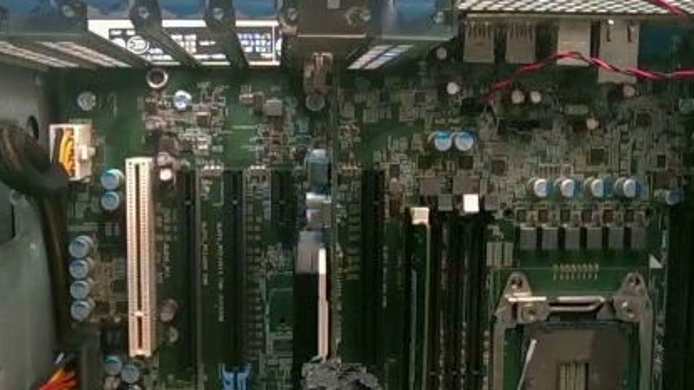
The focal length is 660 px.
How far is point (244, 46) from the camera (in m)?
0.283
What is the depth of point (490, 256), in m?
0.301
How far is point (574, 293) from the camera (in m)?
0.304
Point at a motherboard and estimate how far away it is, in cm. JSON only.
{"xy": [415, 221], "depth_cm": 27.9}
